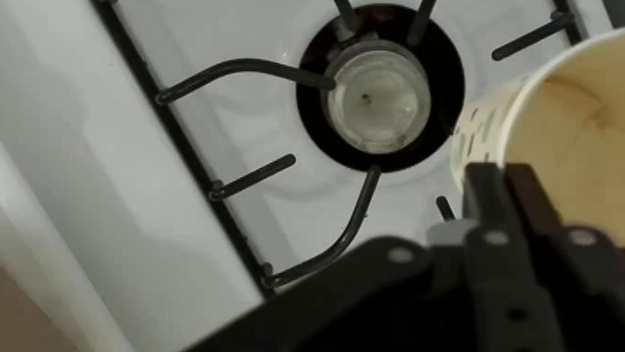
What gripper opening do I need for the stove burner near (381, 119)? [millimeters] Digits only. Answer: 98
What is the distance between the camera and the stove burner near (381, 119)? [millimeters] Digits only. Answer: 396
